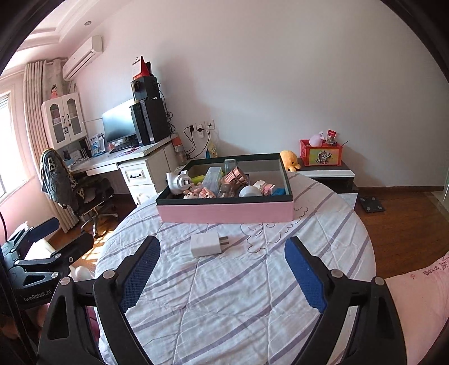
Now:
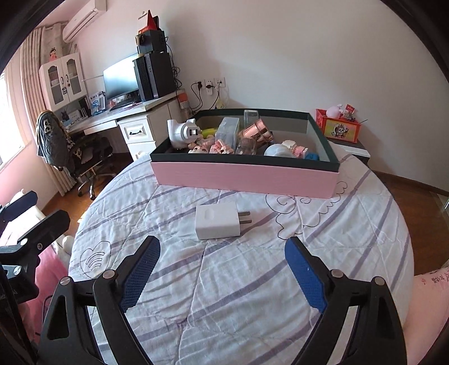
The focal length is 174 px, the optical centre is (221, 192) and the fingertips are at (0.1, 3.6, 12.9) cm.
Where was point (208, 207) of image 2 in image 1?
[198, 235]
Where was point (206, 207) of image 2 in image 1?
[197, 236]
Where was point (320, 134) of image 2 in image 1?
[285, 171]
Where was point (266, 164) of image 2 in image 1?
[239, 202]
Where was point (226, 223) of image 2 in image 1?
[211, 245]
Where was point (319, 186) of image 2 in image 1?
[281, 213]
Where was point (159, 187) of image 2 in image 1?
[164, 224]
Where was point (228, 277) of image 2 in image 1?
[213, 279]
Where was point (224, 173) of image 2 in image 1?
[210, 212]
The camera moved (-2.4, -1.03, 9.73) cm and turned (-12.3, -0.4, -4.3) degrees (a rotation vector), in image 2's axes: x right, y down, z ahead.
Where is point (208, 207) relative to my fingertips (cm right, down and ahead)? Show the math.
In image 1: (198, 235)
Lens distortion: too large to triangulate
Depth by eye ≈ 20.4 cm
Right of the camera = (x − centre x) × depth ÷ focal length = (208 − 221) × 20.4 ÷ 174 = -1.5 cm
Down from the camera = (y − centre y) × depth ÷ focal length = (207 − 192) × 20.4 ÷ 174 = 1.8 cm
From the fingertips = (right, down, depth) − fingertips = (-1.5, 1.8, 20.4) − (0.1, 3.6, 12.9) = (-1.6, -1.8, 7.5) cm
Is that point where the fingertips would close? no
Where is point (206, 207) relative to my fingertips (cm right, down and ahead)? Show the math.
In image 1: (197, 236)
Lens distortion: too large to triangulate
Depth by eye ≈ 20.5 cm
Right of the camera = (x − centre x) × depth ÷ focal length = (206 − 221) × 20.5 ÷ 174 = -1.8 cm
Down from the camera = (y − centre y) × depth ÷ focal length = (207 − 192) × 20.5 ÷ 174 = 1.8 cm
From the fingertips = (right, down, depth) − fingertips = (-1.8, 1.8, 20.5) − (0.1, 3.6, 12.9) = (-1.9, -1.8, 7.6) cm
Is that point where the fingertips would close? no
